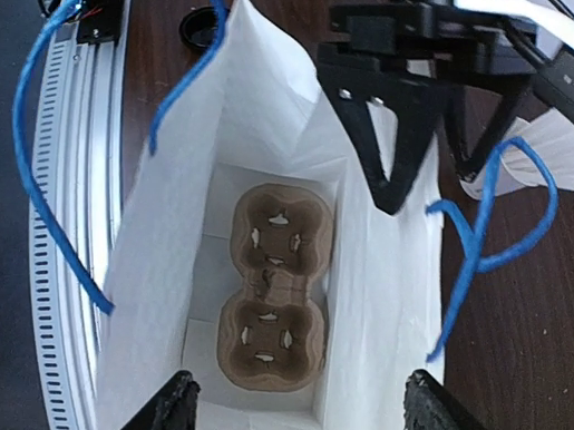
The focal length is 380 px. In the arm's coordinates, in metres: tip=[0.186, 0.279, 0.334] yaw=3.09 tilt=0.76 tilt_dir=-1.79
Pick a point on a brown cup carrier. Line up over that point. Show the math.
Brown cup carrier: pixel (271, 332)
Going straight down, the gripper lands at: (254, 337)
Offset right in the picture ≈ 0.019 m
Offset up in the picture ≈ 0.006 m
Picture right, in the arm's axes = (cos(yaw), sin(yaw)) = (cos(3.09), sin(3.09)) = (-0.999, 0.052)
Picture up, in the arm's axes = (-sin(yaw), cos(yaw)) = (-0.052, -0.999)
Move = offset right × picture right + offset up × picture up = 0.019 × (-0.999, 0.052) + 0.006 × (-0.052, -0.999) = (-0.019, -0.005) m
Goal = tip + move = (0.186, 0.279) + (-0.019, -0.005) = (0.167, 0.274) m
Length of the move = √((-0.019)² + (-0.005)²) = 0.01965 m
Lined up already (within 0.02 m)? 0.01965 < 0.02, so yes
